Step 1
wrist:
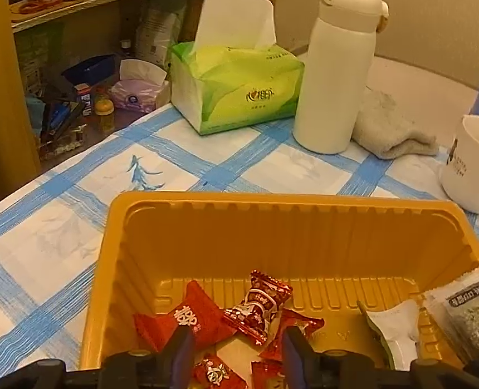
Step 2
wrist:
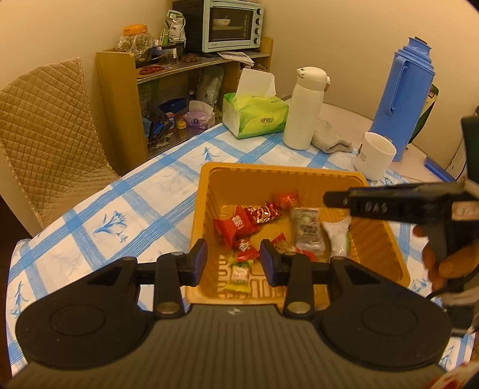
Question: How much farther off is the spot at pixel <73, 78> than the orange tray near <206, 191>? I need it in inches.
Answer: approx. 13.1 in

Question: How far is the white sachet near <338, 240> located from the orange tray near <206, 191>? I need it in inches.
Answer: approx. 8.0 in

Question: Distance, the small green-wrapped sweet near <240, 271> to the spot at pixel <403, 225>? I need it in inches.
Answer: approx. 13.6 in

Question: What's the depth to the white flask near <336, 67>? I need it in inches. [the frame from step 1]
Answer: approx. 15.9 in

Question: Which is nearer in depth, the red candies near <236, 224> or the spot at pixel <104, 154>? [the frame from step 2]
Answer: the red candies near <236, 224>

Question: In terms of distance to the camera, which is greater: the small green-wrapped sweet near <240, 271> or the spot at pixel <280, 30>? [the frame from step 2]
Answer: the spot at pixel <280, 30>

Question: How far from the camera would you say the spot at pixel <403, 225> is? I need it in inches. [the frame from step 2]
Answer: approx. 13.8 in

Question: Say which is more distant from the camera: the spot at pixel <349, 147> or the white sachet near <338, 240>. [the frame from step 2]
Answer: the spot at pixel <349, 147>

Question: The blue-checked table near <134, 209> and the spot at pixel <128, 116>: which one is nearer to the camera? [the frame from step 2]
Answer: the blue-checked table near <134, 209>

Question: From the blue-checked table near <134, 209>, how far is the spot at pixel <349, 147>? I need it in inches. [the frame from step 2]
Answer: approx. 19.9 in

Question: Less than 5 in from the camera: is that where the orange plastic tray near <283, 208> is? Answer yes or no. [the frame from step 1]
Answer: no

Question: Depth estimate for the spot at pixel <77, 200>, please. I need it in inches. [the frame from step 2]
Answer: approx. 29.7 in

